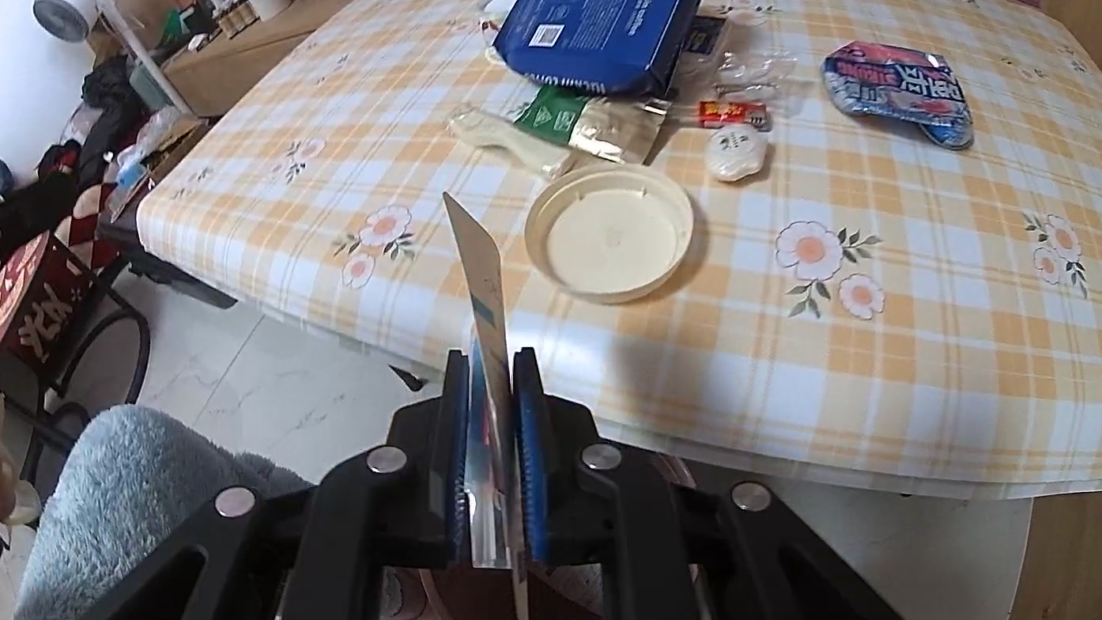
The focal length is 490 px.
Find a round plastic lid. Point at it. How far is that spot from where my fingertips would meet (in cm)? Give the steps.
Where the fingertips would meet: at (493, 381), depth ~ 12.9 cm
Round plastic lid: at (608, 234), depth ~ 26.8 cm
Forward = object depth - fingertip depth = 26.8 - 12.9 = 13.9 cm
Right of the fingertips ~ 6.6 cm
Down from the fingertips ~ -4.3 cm
Distance = sqrt(forward**2 + right**2 + down**2) = sqrt(13.9**2 + 6.6**2 + (-4.3)**2) = 16.0 cm
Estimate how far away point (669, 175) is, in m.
0.28
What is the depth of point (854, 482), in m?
0.16
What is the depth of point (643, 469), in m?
0.07
